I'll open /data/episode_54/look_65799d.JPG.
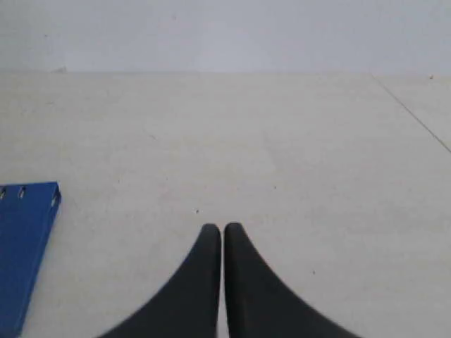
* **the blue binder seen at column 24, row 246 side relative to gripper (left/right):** Left.
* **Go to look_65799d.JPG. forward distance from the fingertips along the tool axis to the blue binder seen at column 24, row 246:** 17.0 centimeters.
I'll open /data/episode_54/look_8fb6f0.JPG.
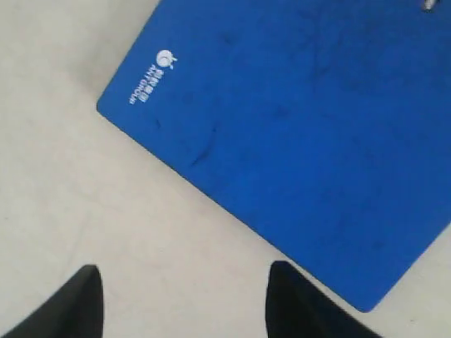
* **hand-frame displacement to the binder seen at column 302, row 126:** Right 6.4 centimeters / up 2.5 centimeters / forward 10.9 centimeters.
